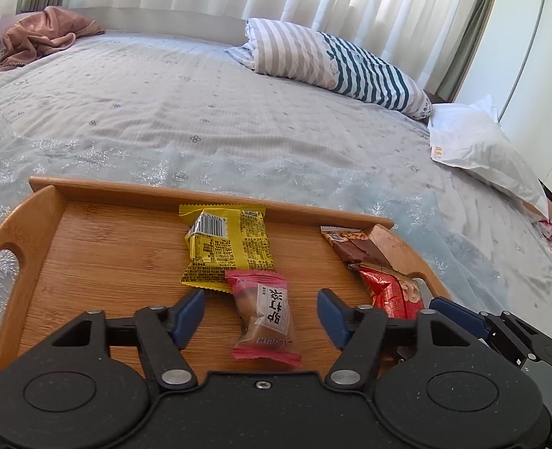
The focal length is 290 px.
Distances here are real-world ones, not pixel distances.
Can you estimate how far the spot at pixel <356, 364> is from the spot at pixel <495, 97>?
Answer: 163.8 cm
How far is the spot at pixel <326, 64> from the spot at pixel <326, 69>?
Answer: 2.2 cm
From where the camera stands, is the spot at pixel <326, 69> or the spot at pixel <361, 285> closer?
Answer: The spot at pixel <361, 285>
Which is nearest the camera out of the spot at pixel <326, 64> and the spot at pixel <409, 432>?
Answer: The spot at pixel <409, 432>
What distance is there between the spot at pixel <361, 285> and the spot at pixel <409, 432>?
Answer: 21.3 cm
